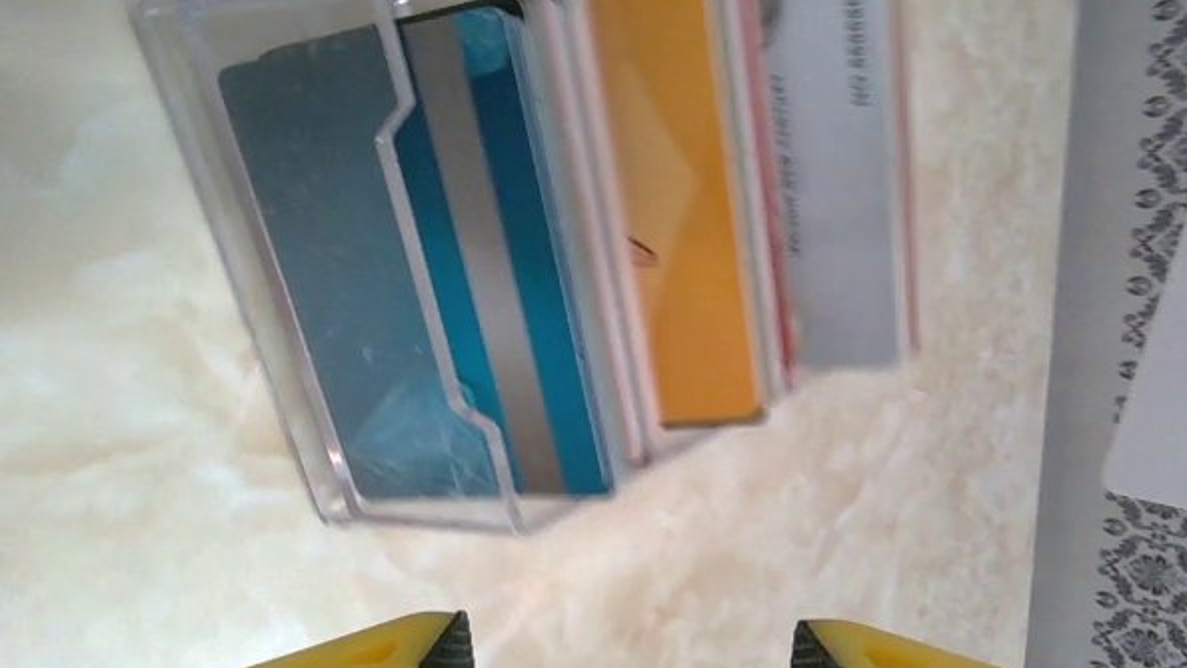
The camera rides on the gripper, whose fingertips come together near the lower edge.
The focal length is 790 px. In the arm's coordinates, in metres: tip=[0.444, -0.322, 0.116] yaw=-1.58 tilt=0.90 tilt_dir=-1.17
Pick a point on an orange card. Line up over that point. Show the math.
Orange card: at (670, 121)
Where the gripper would land: (266, 491)
Error right in the image ≈ 0.047 m
Error up in the image ≈ 0.070 m
Image right, in the arm's axes = (cos(yaw), sin(yaw)) = (cos(-1.58), sin(-1.58)) = (-0.009, -1.000)
Image up, in the arm's axes = (-sin(yaw), cos(yaw)) = (1.000, -0.009)
Move = error right * image right + error up * image up = 0.047 * (-0.009, -1.000) + 0.070 * (1.000, -0.009) = (0.070, -0.048) m
Goal = tip + move = (0.444, -0.322) + (0.070, -0.048) = (0.514, -0.370) m
Distance to move = sqrt(0.070^2 + (-0.048)^2) = 0.085 m
Already lined up (within 0.02 m)? 0.085 >= 0.02, so no
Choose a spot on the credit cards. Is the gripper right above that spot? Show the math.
Credit cards: at (678, 221)
Where the gripper would land: (266, 491)
Error right in the image ≈ 0.053 m
Error up in the image ≈ 0.053 m
Image right, in the arm's axes = (cos(yaw), sin(yaw)) = (cos(-1.58), sin(-1.58)) = (-0.009, -1.000)
Image up, in the arm's axes = (-sin(yaw), cos(yaw)) = (1.000, -0.009)
Move = error right * image right + error up * image up = 0.053 * (-0.009, -1.000) + 0.053 * (1.000, -0.009) = (0.053, -0.053) m
Goal = tip + move = (0.444, -0.322) + (0.053, -0.053) = (0.497, -0.375) m
Distance to move = sqrt(0.053^2 + (-0.053)^2) = 0.075 m
Lined up (within 0.02 m)? 0.075 >= 0.02, so no
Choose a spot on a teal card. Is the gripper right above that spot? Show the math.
Teal card: at (530, 281)
Where the gripper would land: (266, 491)
Error right in the image ≈ 0.024 m
Error up in the image ≈ 0.042 m
Image right, in the arm's axes = (cos(yaw), sin(yaw)) = (cos(-1.58), sin(-1.58)) = (-0.009, -1.000)
Image up, in the arm's axes = (-sin(yaw), cos(yaw)) = (1.000, -0.009)
Move = error right * image right + error up * image up = 0.024 * (-0.009, -1.000) + 0.042 * (1.000, -0.009) = (0.042, -0.024) m
Goal = tip + move = (0.444, -0.322) + (0.042, -0.024) = (0.486, -0.346) m
Distance to move = sqrt(0.042^2 + (-0.024)^2) = 0.048 m
Lined up (within 0.02 m)? 0.048 >= 0.02, so no
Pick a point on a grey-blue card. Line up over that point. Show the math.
Grey-blue card: at (322, 263)
Where the gripper would land: (266, 491)
Error right in the image ≈ 0.004 m
Error up in the image ≈ 0.045 m
Image right, in the arm's axes = (cos(yaw), sin(yaw)) = (cos(-1.58), sin(-1.58)) = (-0.009, -1.000)
Image up, in the arm's axes = (-sin(yaw), cos(yaw)) = (1.000, -0.009)
Move = error right * image right + error up * image up = 0.004 * (-0.009, -1.000) + 0.045 * (1.000, -0.009) = (0.045, -0.004) m
Goal = tip + move = (0.444, -0.322) + (0.045, -0.004) = (0.489, -0.326) m
Distance to move = sqrt(0.045^2 + (-0.004)^2) = 0.045 m
Already lined up (within 0.02 m)? 0.045 >= 0.02, so no
